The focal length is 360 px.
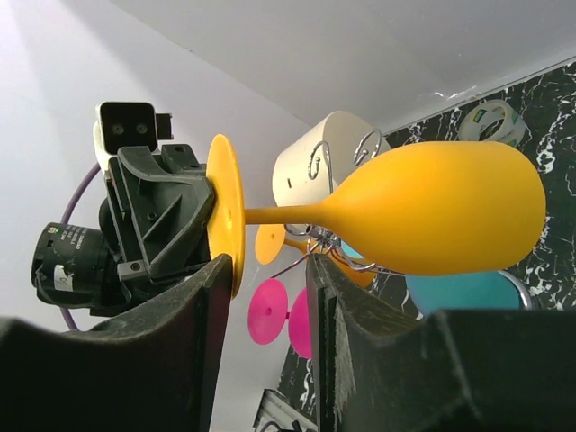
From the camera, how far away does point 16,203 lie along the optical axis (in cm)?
69.3

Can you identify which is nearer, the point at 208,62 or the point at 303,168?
the point at 303,168

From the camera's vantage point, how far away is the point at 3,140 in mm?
688

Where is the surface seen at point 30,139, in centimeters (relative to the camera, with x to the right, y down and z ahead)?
(-52.4, -16.1, 70.9)

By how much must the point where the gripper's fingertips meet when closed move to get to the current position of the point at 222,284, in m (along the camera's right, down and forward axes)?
(-0.014, 0.005, -0.032)

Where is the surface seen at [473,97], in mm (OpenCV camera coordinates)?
(384, -252, 727)

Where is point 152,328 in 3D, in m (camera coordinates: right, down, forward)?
(-0.026, 0.021, 0.068)

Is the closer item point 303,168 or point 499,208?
point 499,208

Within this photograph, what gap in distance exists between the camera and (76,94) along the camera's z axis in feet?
2.477

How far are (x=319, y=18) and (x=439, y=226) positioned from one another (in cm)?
67.5

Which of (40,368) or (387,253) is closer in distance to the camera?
(40,368)

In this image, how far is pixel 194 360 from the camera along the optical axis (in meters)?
0.080

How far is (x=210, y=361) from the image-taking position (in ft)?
0.319

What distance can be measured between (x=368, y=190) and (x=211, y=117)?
812 millimetres

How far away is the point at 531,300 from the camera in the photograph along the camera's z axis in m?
0.477

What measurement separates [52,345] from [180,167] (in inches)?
8.72

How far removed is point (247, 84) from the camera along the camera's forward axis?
0.955m

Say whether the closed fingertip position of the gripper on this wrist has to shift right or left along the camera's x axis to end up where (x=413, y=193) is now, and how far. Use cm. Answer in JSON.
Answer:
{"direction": "right", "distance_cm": 6.4}

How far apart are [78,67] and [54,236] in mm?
647

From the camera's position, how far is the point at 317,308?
0.340 ft

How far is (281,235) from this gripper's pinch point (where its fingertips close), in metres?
0.302

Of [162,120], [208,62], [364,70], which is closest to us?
[162,120]

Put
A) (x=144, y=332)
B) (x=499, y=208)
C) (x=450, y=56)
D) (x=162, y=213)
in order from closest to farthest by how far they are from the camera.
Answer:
(x=144, y=332), (x=499, y=208), (x=162, y=213), (x=450, y=56)

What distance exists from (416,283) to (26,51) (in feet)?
2.819

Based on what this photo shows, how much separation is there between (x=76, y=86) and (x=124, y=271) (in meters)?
0.713

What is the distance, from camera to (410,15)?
2.077 ft

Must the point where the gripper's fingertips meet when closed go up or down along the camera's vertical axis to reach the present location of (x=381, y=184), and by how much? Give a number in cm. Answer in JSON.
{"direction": "up", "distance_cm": 3.3}
